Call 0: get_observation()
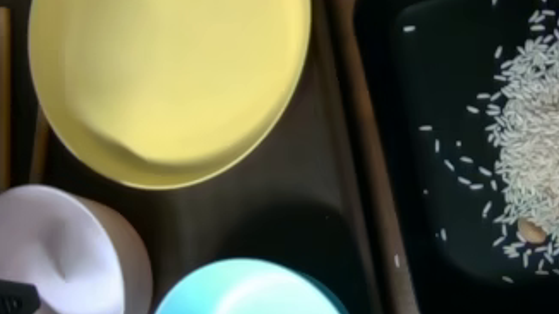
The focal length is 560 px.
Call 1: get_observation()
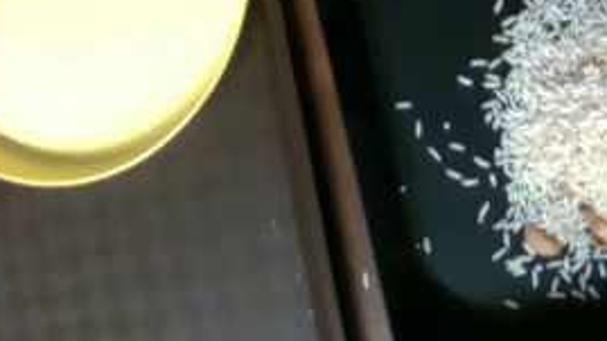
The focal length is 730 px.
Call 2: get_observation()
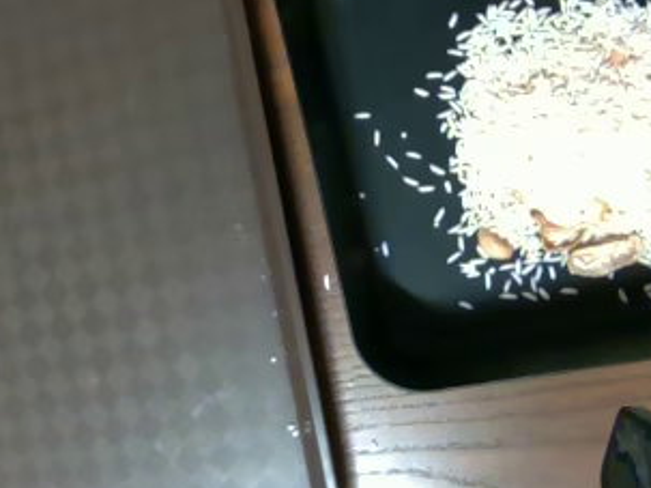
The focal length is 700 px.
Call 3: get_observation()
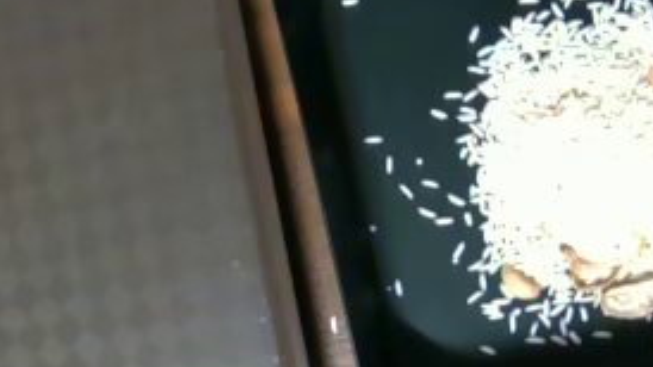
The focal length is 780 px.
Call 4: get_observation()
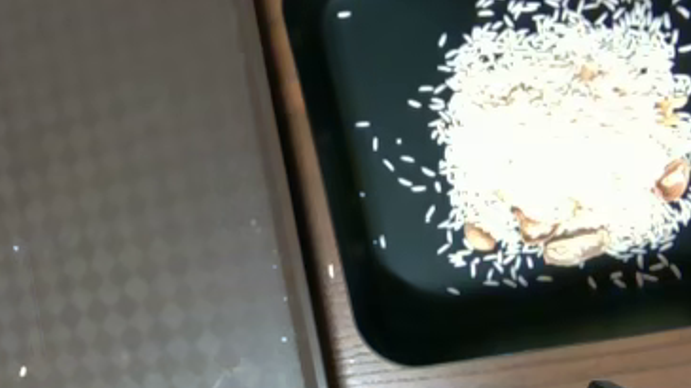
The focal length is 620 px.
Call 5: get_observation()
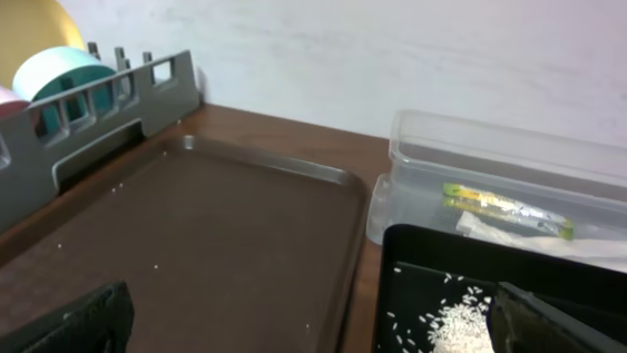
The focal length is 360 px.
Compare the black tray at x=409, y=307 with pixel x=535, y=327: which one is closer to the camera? Going with pixel x=535, y=327.
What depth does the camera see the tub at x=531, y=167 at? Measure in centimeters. I'd estimate 51.6cm.
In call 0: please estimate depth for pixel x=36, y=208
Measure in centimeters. Somewhere near 35.1cm.
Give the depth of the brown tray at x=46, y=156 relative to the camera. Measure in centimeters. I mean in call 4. 32.8cm from the camera.
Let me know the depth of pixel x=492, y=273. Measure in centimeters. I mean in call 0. Depth: 27.7cm.
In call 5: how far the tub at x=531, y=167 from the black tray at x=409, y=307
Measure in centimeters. That's roughly 33.0cm.
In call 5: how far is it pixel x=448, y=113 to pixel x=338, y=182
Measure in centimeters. approx 21.7cm
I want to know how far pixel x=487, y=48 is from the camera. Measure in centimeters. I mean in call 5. 49.7cm from the camera.
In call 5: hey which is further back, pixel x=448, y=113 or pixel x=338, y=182 Pixel x=448, y=113, by depth.
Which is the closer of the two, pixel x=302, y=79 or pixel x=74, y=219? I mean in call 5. Pixel x=74, y=219 is closest.
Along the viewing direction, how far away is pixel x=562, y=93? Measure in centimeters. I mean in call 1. Maybe 28.4cm.
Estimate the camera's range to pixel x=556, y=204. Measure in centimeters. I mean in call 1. 28.5cm, roughly.
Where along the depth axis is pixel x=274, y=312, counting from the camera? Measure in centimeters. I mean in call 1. About 31.3cm from the camera.
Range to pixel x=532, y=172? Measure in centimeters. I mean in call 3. That's 29.2cm.
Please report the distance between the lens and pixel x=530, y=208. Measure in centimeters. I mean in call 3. 29.1cm or so.
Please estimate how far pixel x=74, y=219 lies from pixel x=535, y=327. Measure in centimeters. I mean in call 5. It comes to 40.0cm.
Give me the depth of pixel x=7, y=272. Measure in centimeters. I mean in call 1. 34.7cm or so.
